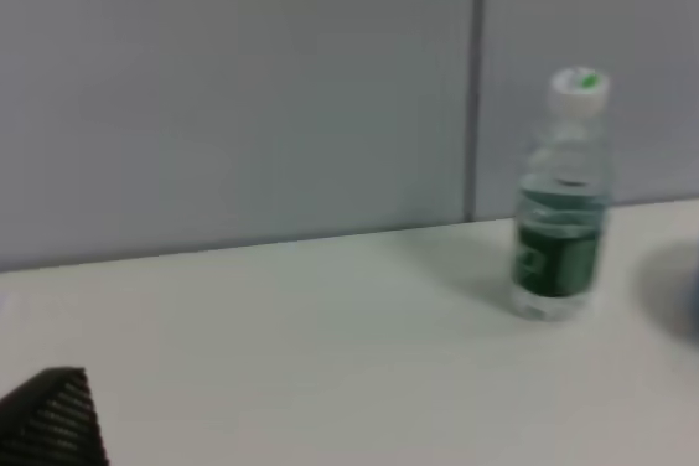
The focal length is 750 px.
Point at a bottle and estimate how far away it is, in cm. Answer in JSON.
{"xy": [560, 200], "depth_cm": 45.8}
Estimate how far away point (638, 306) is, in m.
0.513
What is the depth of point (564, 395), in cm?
45.0
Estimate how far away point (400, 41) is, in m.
0.537
